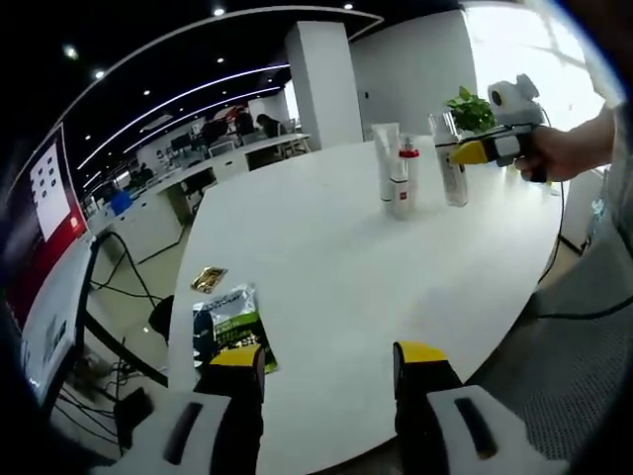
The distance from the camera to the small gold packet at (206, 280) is 34.2 centimeters.
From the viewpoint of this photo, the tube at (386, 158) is 34.7 centimeters away.
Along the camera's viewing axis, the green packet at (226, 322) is 25.6 centimeters out.
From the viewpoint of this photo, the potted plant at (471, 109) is 68.8 centimeters away.
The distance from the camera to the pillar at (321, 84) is 210.2 centimeters.
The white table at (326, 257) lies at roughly 34.0 centimeters from the camera.
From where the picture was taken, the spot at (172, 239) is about 209.1 centimeters away.
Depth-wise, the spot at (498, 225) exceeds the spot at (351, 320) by 9.0 centimeters.
